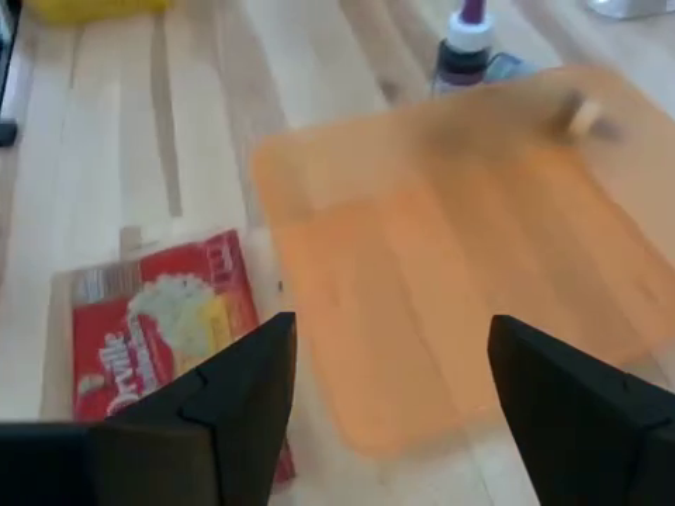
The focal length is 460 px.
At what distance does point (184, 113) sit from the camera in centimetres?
39.1

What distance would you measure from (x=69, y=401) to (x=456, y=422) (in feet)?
0.705

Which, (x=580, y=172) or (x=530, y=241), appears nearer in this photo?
(x=530, y=241)

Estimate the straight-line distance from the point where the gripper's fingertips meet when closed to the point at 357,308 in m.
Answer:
0.175

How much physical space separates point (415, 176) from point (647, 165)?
0.568 ft

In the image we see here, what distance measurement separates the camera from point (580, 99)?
0.327m

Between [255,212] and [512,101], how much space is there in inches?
7.80

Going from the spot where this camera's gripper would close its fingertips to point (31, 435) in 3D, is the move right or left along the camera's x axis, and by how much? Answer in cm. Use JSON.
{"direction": "left", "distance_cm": 3.7}

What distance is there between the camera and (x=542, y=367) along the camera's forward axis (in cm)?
7.9

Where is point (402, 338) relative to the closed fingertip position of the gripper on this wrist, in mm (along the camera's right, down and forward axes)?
(25, 32, 162)

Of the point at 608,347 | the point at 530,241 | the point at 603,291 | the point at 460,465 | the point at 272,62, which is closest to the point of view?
the point at 460,465

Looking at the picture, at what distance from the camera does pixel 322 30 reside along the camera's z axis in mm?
456

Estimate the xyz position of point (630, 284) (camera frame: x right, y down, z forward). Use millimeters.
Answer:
(189, 20, 285)

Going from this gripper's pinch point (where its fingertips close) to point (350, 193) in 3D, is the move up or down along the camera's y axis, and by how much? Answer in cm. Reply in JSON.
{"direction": "up", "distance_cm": 6.2}

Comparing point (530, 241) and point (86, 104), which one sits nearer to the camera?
point (530, 241)

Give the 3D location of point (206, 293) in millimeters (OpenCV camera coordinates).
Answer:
(-79, 24, 278)

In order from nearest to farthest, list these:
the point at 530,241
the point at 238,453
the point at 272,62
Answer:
the point at 238,453, the point at 530,241, the point at 272,62

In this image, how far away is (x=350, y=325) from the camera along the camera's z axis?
10.90 inches

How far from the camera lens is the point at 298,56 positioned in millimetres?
431

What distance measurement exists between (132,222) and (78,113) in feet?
0.470

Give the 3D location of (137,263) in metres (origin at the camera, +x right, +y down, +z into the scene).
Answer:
(-0.127, 0.007, 0.292)

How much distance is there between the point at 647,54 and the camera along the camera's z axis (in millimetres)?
421

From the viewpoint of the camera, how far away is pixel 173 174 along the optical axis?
352 millimetres

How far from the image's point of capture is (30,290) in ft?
0.977

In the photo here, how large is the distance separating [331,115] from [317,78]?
5.4cm

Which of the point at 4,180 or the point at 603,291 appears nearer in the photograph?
the point at 603,291

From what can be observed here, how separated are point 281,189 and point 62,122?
0.743 feet
